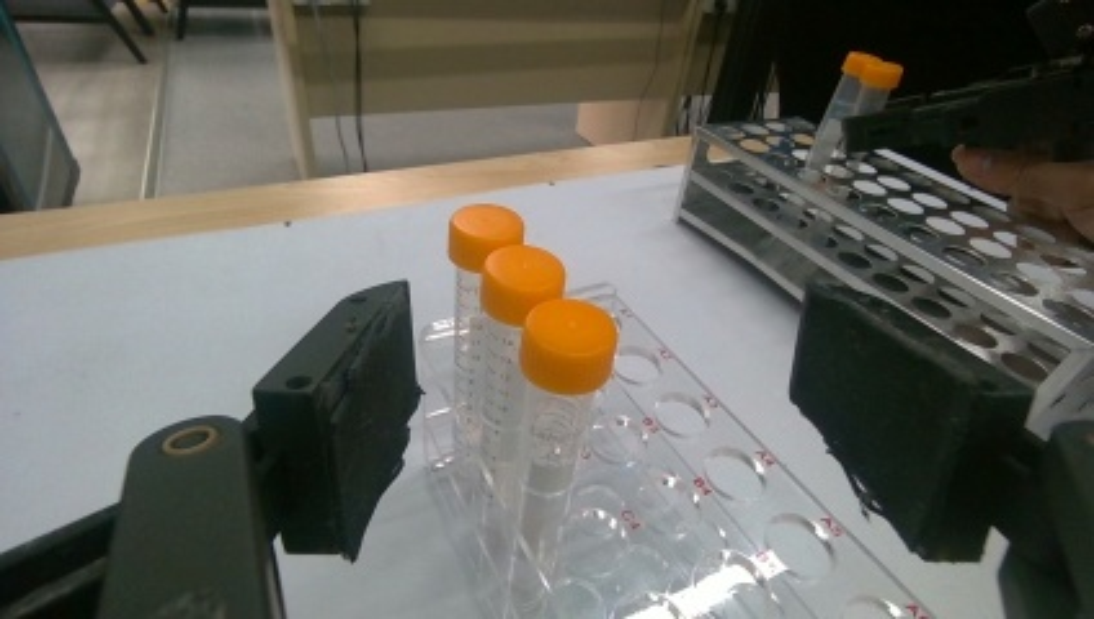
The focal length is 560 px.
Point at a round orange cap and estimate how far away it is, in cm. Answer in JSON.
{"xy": [522, 266], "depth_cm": 13.7}
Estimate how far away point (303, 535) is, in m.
0.071
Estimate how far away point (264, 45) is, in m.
3.123
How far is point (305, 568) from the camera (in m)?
0.193
